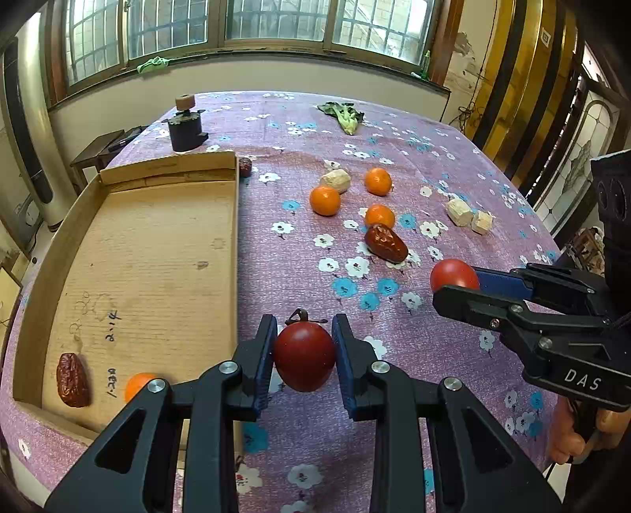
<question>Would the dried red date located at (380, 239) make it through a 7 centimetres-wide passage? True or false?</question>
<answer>true</answer>
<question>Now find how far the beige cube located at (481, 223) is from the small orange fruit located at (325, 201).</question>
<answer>Around 23.1 centimetres, point to point.</answer>
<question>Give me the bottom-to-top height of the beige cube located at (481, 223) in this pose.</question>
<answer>It's 2.5 centimetres tall.</answer>
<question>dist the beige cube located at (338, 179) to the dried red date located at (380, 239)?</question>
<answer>Close to 9.8 centimetres.</answer>
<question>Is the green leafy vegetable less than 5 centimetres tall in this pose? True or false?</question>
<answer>true</answer>
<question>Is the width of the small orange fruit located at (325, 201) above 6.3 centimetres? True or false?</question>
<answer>false</answer>
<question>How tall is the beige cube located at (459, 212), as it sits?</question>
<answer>I'd say 2.6 centimetres.</answer>
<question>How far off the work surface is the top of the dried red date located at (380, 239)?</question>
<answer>Its top is 2.5 centimetres up.</answer>
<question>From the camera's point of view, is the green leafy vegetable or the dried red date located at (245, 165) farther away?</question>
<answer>The green leafy vegetable is more distant.</answer>
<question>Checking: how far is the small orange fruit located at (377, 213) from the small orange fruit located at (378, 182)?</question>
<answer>Somewhere around 6.6 centimetres.</answer>
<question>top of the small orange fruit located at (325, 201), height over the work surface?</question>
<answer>Its top is 2.8 centimetres up.</answer>
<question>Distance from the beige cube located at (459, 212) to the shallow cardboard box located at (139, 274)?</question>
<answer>I get 37.8 centimetres.</answer>
